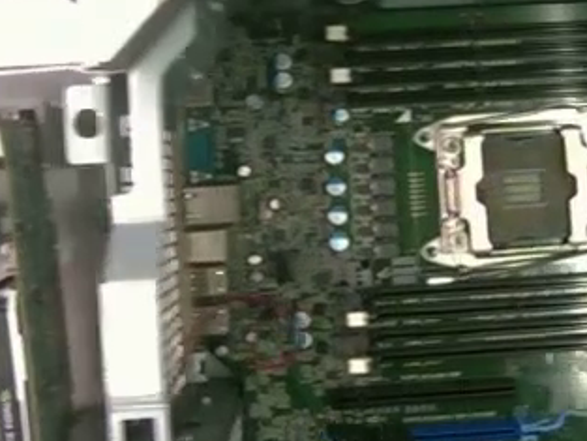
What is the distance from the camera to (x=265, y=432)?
366 mm

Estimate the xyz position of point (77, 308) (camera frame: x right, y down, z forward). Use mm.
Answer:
(-108, 44, 379)

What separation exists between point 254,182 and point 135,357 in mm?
160

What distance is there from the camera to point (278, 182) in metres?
0.361

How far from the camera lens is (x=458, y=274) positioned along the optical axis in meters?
0.358

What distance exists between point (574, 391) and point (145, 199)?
0.243 metres

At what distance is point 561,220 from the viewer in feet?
1.164

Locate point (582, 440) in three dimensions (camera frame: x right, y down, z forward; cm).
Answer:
(14.2, 10.8, 36.1)

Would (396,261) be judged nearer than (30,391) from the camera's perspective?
No

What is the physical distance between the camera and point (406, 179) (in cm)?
35.8

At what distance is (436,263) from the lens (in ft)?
1.178

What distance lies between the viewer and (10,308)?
1.000ft

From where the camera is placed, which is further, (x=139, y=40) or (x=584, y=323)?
(x=584, y=323)

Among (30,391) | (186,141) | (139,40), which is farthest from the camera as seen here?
(186,141)

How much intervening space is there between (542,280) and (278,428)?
0.148m

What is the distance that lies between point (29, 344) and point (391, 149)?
0.597ft

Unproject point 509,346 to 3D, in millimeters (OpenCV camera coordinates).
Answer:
(105, 61, 359)

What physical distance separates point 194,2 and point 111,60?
32 millimetres

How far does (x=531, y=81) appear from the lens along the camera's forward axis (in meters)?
0.353

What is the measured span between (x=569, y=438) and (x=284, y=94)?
0.219 metres

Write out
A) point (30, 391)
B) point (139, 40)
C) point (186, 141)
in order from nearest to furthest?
point (139, 40) → point (30, 391) → point (186, 141)

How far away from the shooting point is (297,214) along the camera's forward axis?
361mm

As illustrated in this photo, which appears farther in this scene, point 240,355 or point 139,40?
point 240,355
